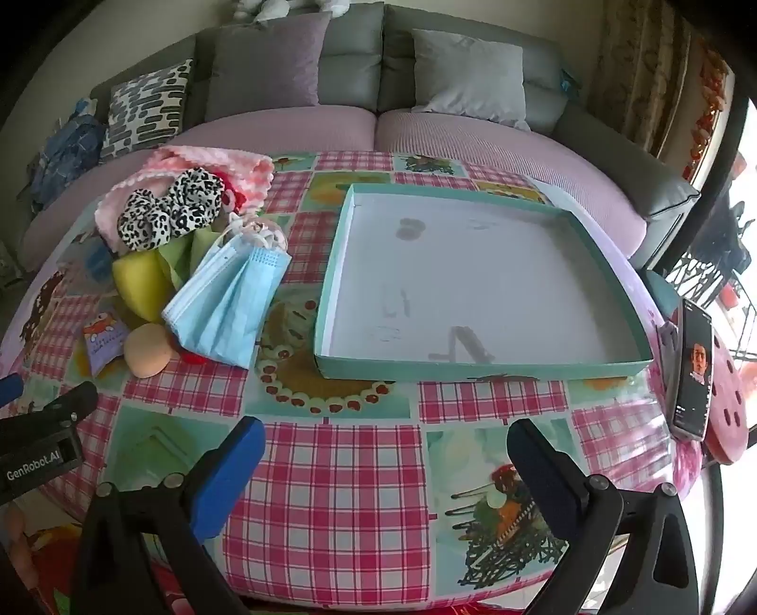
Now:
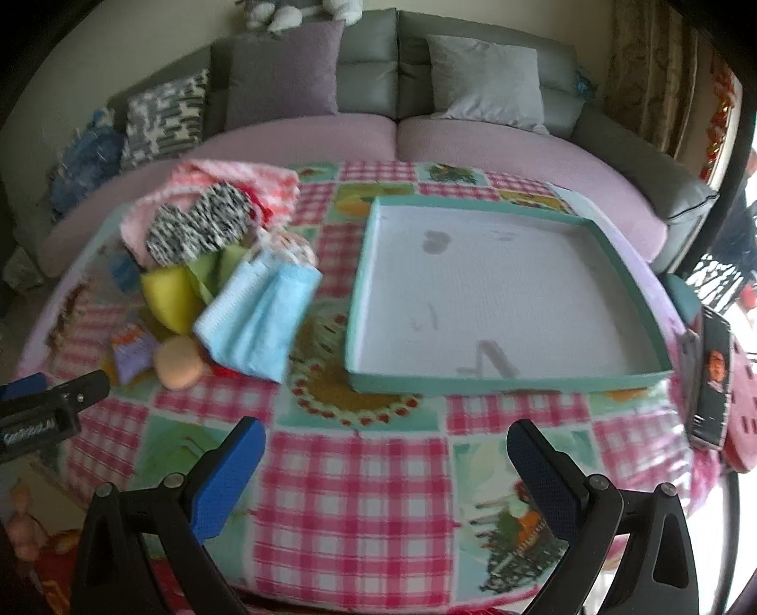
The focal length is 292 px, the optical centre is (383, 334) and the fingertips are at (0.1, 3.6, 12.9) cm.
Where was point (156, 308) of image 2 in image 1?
[127, 294]
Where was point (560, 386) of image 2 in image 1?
[538, 374]
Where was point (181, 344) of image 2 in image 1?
[151, 331]
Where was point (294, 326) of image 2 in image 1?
[263, 311]
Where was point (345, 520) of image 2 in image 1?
[316, 511]
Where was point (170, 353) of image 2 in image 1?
[140, 340]
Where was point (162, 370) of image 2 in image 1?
[132, 358]
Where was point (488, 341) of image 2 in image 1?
[463, 327]
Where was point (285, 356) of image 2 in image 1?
[253, 342]
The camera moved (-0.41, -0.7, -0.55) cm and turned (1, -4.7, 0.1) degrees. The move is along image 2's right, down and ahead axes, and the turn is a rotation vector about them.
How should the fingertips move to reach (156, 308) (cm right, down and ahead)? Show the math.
Match in image 1: (127, 294)
Lens distortion: too large to triangulate
Estimated depth ≈ 18.8 cm
Right of the camera ≈ -18.9 cm
Down from the camera ≈ -2.2 cm
Offset = (right, down, depth) - fingertips = (-18.9, -2.2, 18.8) - (0.1, 3.6, 12.9) = (-19.0, -5.8, 5.9) cm
Would closing now pinch that exact spot? no
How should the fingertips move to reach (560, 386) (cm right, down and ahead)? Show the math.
Match in image 1: (538, 374)
Lens distortion: too large to triangulate
Estimated depth ≈ 18.1 cm
Right of the camera ≈ 12.9 cm
Down from the camera ≈ 3.8 cm
Offset = (right, down, depth) - fingertips = (12.9, 3.8, 18.1) - (0.1, 3.6, 12.9) = (12.8, 0.2, 5.2) cm
Would closing now pinch that exact spot? no
